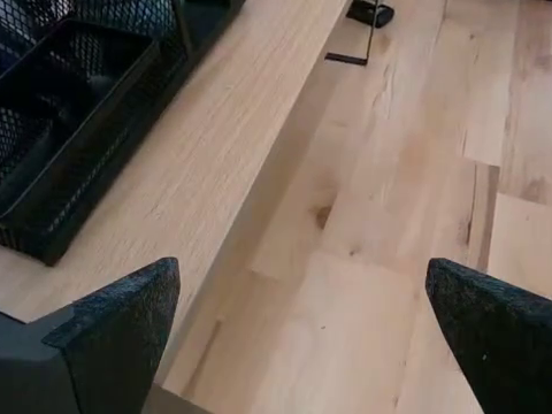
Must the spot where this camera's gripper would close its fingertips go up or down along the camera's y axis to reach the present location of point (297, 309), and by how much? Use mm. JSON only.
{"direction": "down", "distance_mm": 57}

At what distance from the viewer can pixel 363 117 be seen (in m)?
0.389

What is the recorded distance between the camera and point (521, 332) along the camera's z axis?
72 mm

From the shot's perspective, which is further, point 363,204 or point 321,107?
point 321,107

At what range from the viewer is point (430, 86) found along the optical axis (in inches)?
16.25

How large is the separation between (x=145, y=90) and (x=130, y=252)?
0.078 m

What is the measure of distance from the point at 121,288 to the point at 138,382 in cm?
2.1

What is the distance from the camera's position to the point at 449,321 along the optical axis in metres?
0.095

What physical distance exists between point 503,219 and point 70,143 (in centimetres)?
32.4

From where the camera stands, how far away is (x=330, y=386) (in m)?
0.247

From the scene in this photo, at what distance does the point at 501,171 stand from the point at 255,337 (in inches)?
10.53

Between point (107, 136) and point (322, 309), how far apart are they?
19.3 cm

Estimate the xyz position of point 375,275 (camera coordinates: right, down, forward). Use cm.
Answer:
(7.8, 5.4, 29.1)

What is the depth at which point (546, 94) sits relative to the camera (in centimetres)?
39.8

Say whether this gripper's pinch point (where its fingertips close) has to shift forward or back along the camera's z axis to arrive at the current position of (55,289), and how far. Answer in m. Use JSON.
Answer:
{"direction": "forward", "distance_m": 0.027}

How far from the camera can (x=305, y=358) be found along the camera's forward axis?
0.848 feet

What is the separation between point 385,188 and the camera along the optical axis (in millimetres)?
337

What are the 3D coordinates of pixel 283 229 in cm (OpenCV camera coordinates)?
(0.6, 1.9, 31.7)

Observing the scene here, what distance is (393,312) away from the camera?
0.274 meters

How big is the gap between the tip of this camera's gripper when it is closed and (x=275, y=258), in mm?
195

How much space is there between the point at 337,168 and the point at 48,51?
24.5 cm

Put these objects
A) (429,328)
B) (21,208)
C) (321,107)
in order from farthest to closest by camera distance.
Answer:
(321,107) → (429,328) → (21,208)

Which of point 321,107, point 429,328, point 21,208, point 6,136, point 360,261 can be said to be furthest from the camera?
point 321,107

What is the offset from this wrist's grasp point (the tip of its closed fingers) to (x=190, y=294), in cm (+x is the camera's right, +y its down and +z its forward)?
(-4.0, 1.2, 2.4)

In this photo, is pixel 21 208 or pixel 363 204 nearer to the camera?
pixel 21 208

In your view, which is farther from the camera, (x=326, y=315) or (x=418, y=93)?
(x=418, y=93)

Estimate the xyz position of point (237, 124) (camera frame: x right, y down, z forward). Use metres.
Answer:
(-0.019, -0.040, 0.183)
